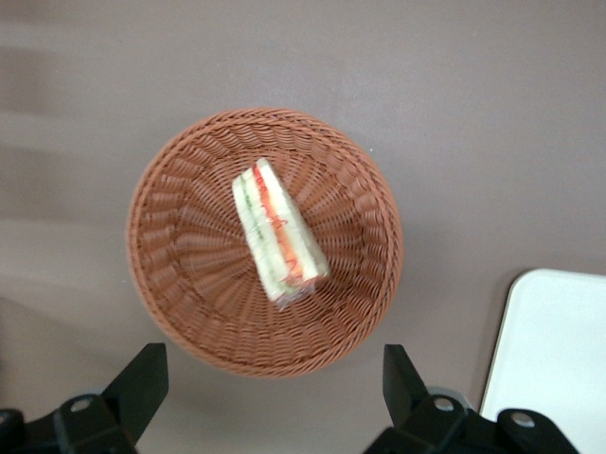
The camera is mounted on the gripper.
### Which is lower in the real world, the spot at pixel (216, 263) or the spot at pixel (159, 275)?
the spot at pixel (216, 263)

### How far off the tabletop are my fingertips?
27.8 centimeters

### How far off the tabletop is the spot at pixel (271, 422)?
0.0 centimeters

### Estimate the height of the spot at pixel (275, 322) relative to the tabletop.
1.5 centimeters

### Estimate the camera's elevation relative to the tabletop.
42.7 centimeters

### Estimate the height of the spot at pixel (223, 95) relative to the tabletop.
0.0 centimeters

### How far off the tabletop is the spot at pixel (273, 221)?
9.1 centimeters

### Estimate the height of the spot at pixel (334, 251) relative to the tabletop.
1.7 centimeters

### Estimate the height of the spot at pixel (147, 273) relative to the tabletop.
4.6 centimeters

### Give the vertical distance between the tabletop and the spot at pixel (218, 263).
1.5 centimeters

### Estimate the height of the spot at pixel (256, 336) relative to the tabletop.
2.1 centimeters

